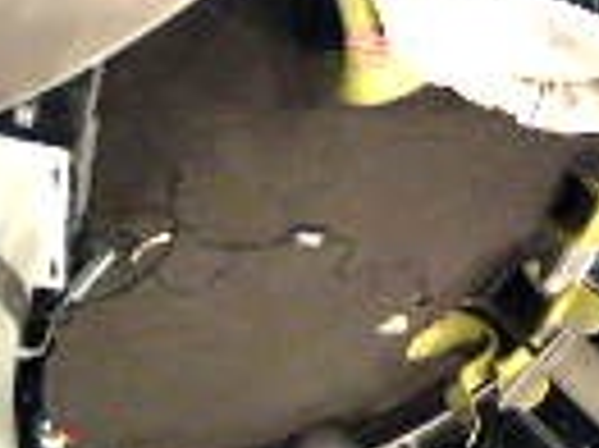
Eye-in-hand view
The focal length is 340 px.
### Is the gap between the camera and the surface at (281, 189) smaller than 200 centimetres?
yes

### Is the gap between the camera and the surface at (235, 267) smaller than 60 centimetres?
no

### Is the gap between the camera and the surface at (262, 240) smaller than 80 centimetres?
no

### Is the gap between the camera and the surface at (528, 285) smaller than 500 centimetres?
yes

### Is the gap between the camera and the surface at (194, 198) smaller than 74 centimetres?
no

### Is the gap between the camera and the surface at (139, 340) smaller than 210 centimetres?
yes

